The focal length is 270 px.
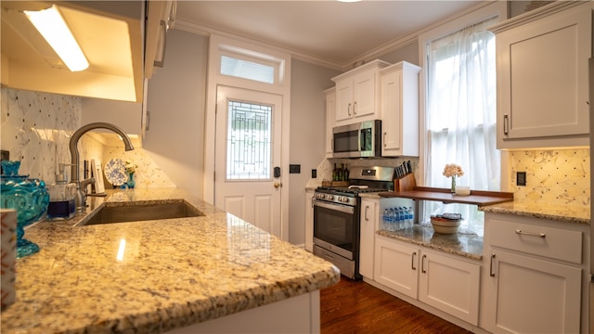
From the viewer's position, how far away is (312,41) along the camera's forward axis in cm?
329

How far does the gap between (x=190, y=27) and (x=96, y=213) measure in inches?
92.3

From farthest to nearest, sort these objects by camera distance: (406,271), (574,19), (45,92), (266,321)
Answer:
1. (406,271)
2. (574,19)
3. (45,92)
4. (266,321)

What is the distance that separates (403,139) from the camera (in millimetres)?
2812

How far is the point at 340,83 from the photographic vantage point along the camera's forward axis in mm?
3447

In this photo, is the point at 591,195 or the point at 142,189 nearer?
the point at 591,195

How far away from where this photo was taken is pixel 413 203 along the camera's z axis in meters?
2.88

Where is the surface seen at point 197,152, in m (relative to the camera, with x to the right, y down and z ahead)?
(-1.10, -0.16, 3.02)

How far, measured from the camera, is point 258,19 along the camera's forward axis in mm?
2809

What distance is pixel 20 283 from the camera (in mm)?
458

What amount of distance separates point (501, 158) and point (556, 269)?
1039mm

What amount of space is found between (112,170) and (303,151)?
2.16m

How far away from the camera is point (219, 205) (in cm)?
309

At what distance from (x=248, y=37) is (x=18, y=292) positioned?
3262 mm

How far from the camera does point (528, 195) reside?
2.12 meters

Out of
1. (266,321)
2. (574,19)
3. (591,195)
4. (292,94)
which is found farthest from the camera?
(292,94)

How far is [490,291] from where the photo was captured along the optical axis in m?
1.77

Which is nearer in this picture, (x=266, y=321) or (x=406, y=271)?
(x=266, y=321)

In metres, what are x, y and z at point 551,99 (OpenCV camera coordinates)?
(1.63, -0.43, 1.75)

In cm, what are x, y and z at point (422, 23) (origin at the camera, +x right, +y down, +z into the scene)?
(131, -150, 284)

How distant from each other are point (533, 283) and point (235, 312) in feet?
6.32

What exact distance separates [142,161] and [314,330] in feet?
8.80

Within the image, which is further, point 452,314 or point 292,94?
point 292,94
